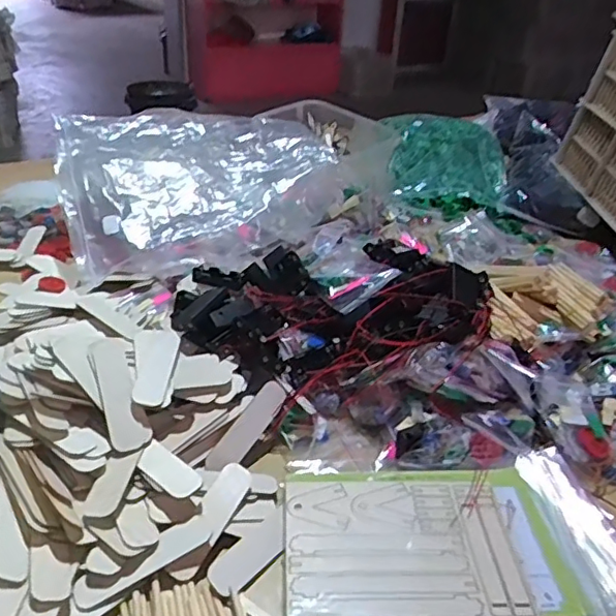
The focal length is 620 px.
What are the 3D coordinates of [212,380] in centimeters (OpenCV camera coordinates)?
(-8.9, 6.8, 57.2)

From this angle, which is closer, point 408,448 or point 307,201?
point 408,448

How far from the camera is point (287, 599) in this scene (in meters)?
0.44

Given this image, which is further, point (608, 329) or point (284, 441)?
point (608, 329)

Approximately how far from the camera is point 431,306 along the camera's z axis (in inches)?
25.27

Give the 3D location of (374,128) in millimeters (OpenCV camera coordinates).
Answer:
(121, -325, 1118)

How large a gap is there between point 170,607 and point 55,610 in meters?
0.08

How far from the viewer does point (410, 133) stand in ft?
3.84

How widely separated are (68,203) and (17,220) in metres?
0.20

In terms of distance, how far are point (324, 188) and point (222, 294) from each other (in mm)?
377

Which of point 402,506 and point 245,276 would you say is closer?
point 402,506

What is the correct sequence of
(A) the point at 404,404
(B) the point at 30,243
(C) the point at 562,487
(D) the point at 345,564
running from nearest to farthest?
(D) the point at 345,564, (C) the point at 562,487, (A) the point at 404,404, (B) the point at 30,243

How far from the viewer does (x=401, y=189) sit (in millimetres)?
1094

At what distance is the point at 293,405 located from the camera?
1.942ft

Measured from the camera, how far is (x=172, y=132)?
0.88 m

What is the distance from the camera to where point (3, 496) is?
0.47 metres

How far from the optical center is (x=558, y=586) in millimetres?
459

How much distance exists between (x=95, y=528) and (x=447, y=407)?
0.34 meters

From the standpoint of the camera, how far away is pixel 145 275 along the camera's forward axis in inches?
33.22

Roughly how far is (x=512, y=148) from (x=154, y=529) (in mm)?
1070

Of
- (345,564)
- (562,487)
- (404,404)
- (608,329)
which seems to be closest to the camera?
(345,564)

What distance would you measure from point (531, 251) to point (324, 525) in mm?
631

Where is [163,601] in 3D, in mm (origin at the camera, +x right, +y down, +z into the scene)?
(-104, 212, 447)
